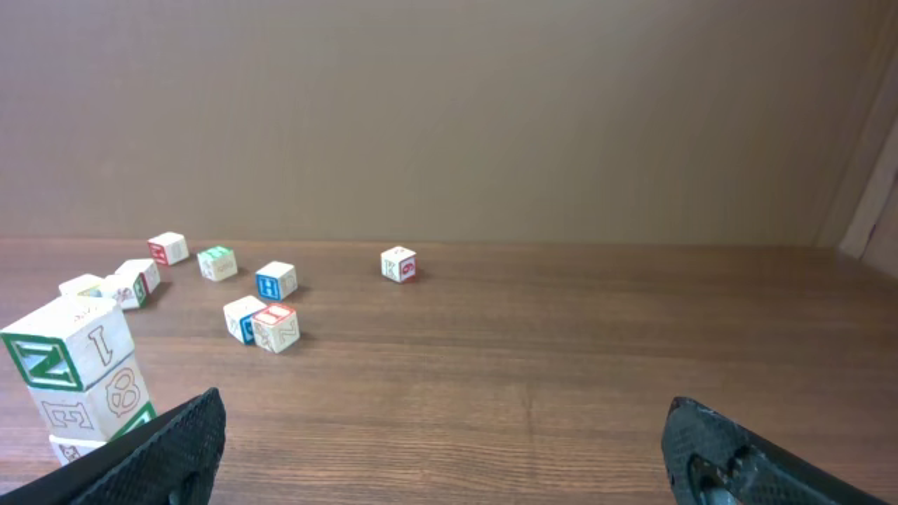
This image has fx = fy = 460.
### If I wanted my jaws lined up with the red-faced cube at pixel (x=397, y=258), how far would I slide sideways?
5.7 cm left

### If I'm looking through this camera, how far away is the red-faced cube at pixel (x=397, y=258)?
52.5 cm

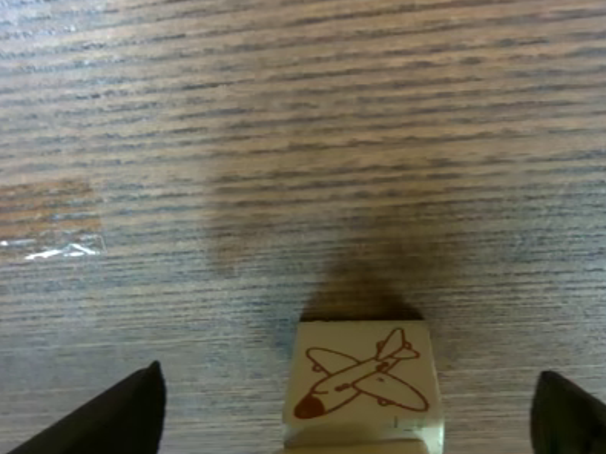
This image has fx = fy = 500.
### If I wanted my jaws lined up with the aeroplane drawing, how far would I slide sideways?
0.2 cm right

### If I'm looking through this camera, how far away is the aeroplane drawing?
10.0 cm

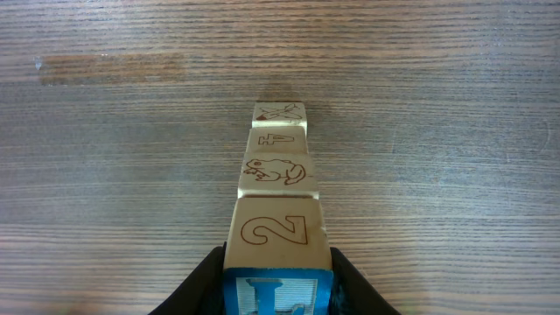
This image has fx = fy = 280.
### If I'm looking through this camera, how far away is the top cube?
16.1 cm

